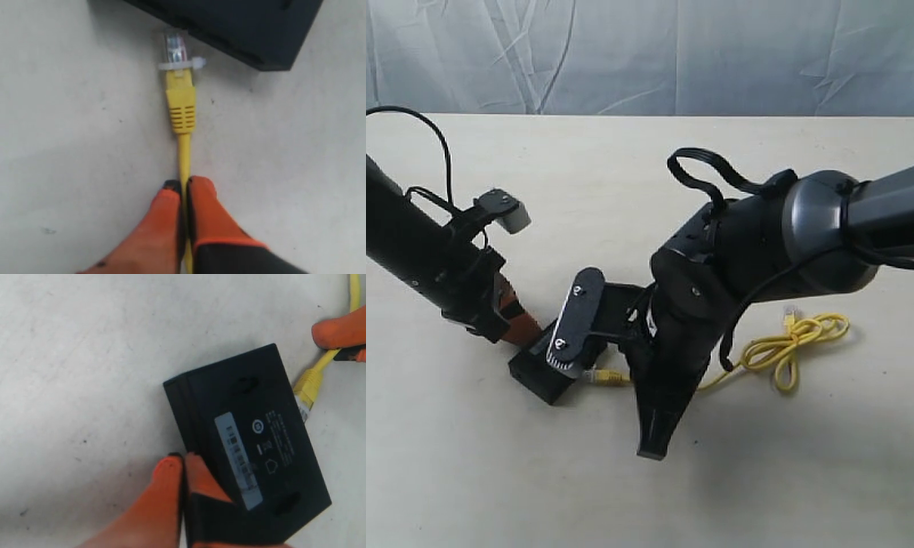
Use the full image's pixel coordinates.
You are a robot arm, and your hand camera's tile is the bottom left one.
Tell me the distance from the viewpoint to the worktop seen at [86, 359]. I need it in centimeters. ~12 centimeters.
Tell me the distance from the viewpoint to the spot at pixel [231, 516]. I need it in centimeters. ~7 centimeters.
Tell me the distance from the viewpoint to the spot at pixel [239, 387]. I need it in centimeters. ~12 centimeters.
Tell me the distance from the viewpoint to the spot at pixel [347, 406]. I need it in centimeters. ~18 centimeters.
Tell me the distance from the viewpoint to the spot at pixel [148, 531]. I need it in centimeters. ~6 centimeters.
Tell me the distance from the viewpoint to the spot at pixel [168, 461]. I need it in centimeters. ~10 centimeters.
